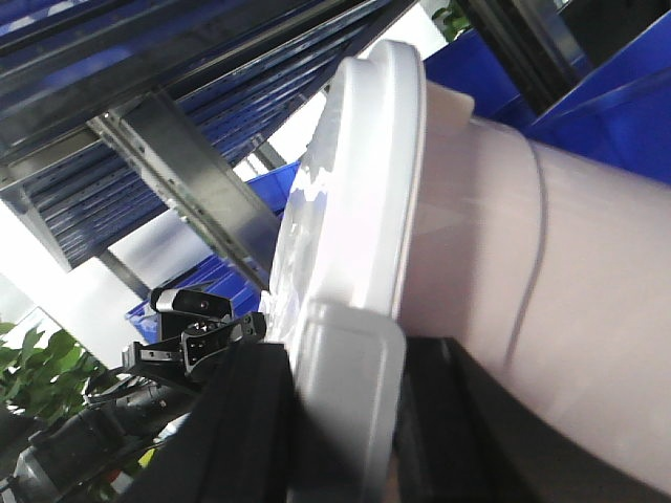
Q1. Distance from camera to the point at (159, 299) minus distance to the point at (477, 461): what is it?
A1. 39.4 cm

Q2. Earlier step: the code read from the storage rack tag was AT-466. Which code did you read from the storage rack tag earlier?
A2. The code I read from the storage rack tag was AT-466.

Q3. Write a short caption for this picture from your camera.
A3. A close-up of a large, pale, rounded object with metal racking tilted in the background.

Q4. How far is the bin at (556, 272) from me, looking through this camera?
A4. 12.0 cm

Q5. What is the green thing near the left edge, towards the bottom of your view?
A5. A leafy plant.

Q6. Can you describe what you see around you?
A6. A big pale pinkish object with a shiny whitish edge fills much of my view, with a dark, blurry shape in front of it at the bottom. Behind it are tilted metal racks and blue surfaces, with black mechanical parts and green leaves on the left.

